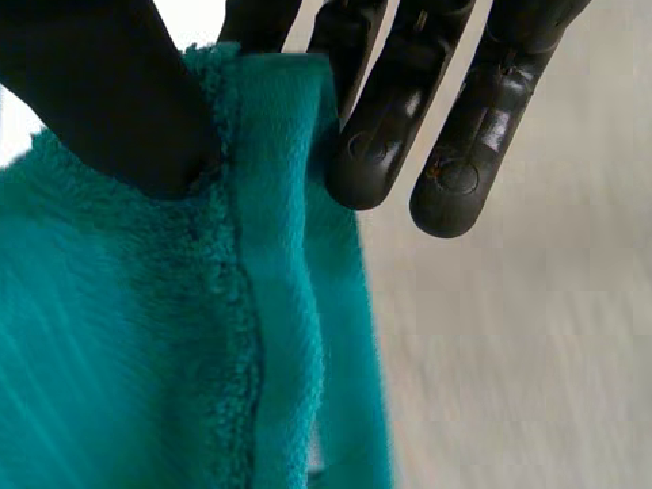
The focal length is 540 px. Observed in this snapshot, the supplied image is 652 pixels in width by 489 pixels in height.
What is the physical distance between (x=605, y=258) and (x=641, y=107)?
180 mm

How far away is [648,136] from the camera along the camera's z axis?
60.9 cm

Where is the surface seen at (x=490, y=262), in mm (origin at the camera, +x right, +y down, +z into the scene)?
(184, 19, 623)

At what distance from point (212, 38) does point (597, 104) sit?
46.8 cm

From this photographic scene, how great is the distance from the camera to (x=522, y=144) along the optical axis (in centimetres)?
64.8

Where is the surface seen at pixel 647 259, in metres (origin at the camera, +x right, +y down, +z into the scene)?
(0.330, 0.015, 0.577)

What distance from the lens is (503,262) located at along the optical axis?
0.62 metres

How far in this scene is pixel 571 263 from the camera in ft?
1.96

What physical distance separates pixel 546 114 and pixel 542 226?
0.460ft

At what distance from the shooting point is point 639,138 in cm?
61.1

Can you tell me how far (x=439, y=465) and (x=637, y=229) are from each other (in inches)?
12.77

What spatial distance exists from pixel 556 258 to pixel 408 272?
0.16 meters

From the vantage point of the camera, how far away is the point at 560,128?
2.100 feet

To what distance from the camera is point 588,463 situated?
21.45 inches

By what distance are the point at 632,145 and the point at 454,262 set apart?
23.1 cm

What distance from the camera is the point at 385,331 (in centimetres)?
63.7

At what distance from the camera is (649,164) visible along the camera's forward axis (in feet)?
1.97

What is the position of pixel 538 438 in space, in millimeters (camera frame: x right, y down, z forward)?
(213, 195, 562)

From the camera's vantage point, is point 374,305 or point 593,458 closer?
point 593,458
